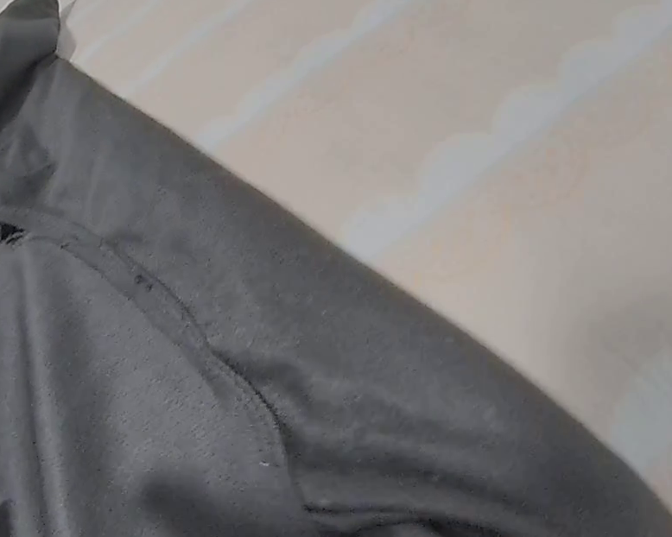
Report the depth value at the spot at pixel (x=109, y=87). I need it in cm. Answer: about 20.9 centimetres
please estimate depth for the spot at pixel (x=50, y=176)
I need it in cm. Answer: about 18.1 centimetres
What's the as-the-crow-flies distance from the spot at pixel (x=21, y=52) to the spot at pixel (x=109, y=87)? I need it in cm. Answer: about 8.2 centimetres
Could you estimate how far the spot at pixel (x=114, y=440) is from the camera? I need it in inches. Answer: about 4.4 inches
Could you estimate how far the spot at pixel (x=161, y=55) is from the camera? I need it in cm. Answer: about 20.6 centimetres
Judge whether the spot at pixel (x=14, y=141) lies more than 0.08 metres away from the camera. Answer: yes
